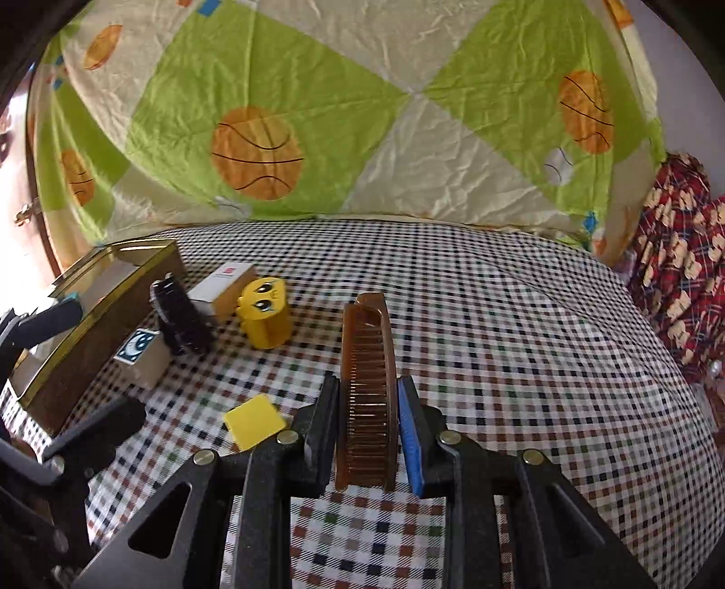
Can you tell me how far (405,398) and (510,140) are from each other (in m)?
0.413

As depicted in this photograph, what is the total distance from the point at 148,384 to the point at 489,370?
0.875 feet

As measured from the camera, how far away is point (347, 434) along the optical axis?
103 mm

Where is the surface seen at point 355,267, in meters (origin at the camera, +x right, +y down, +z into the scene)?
(-0.012, -0.052, 0.317)

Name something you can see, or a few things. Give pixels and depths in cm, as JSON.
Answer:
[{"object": "brown comb", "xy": [366, 389], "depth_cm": 11.4}]

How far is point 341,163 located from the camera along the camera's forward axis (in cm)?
36.1

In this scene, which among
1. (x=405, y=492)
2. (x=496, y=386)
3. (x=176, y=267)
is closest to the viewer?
(x=405, y=492)

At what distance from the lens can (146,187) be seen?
1.253ft

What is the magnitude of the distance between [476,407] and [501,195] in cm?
34.6

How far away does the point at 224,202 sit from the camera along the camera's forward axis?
0.408m

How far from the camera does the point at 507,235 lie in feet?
1.282

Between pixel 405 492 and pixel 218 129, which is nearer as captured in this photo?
pixel 405 492

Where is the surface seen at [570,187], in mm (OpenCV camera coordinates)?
(343, -209, 339)

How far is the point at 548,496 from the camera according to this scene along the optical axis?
48 millimetres

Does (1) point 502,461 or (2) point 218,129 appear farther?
(2) point 218,129

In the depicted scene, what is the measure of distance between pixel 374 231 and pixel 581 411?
35.2 cm

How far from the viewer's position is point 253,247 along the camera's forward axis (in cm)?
36.8

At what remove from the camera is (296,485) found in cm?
6.5
